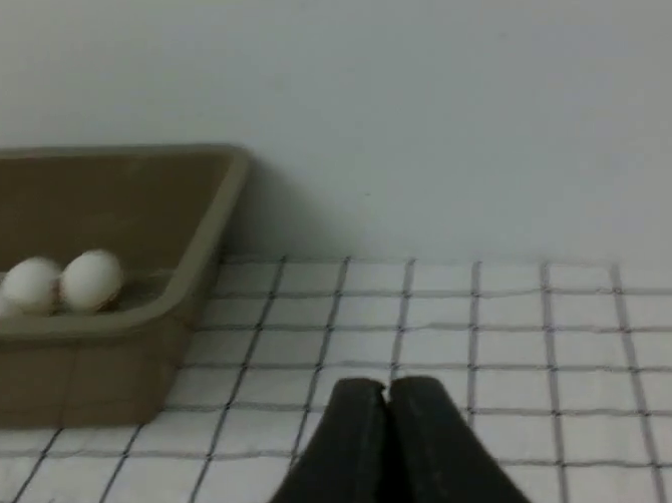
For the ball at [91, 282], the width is 0.05 meters.
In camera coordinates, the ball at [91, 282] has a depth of 0.62 meters.
